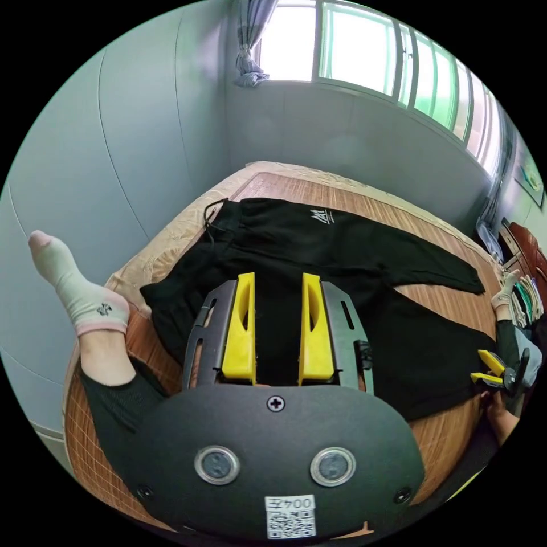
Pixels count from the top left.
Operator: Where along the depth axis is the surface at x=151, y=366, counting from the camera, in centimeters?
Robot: 19.1 centimeters
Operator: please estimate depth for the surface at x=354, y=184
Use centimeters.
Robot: 71.5 centimeters
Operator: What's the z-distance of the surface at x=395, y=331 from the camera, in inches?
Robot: 10.4 inches
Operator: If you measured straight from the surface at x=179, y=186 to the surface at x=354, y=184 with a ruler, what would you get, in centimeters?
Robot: 126.0 centimeters
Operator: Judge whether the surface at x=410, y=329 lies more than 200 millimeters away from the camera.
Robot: yes
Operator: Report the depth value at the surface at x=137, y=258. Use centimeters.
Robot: 30.8 centimeters
